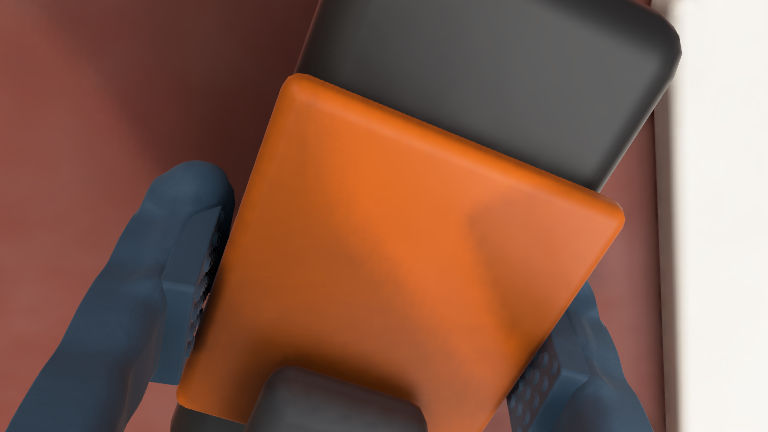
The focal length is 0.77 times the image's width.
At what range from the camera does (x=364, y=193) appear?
0.313 feet

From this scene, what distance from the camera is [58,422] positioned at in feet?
0.22

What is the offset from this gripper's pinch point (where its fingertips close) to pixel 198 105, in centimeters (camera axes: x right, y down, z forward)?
(-4.9, -4.2, 3.0)

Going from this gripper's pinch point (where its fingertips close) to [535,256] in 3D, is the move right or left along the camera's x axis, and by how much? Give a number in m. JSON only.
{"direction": "right", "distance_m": 0.029}

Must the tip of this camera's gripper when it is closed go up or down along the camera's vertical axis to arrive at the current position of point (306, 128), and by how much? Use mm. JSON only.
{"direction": "up", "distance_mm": 25}

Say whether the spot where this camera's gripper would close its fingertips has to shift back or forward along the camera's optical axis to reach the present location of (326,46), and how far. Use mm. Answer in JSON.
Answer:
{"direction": "back", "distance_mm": 41}

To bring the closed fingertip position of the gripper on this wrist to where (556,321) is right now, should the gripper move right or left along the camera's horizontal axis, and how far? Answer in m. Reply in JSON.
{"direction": "right", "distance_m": 0.035}

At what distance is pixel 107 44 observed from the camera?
0.16 metres

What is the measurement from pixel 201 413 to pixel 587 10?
0.11 metres

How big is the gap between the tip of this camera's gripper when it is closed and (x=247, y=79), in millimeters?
65

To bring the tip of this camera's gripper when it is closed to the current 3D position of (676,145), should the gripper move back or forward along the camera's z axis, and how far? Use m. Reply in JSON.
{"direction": "forward", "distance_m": 0.022}

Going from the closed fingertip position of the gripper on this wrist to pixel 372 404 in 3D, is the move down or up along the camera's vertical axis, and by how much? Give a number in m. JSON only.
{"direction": "down", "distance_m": 0.023}

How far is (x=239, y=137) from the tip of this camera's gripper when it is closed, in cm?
6.2

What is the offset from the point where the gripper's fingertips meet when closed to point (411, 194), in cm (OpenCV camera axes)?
(0.7, -1.5, -4.0)

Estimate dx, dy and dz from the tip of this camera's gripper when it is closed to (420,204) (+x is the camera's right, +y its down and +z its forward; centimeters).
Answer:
(0.9, -1.3, -3.9)

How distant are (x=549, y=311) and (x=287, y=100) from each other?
5.9cm

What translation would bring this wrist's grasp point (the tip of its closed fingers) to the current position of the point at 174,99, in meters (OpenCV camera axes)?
(-0.055, -0.044, 0.030)

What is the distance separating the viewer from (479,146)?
96mm

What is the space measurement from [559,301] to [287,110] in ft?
0.19

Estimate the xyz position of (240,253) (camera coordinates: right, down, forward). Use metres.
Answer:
(-0.024, 0.006, 0.100)
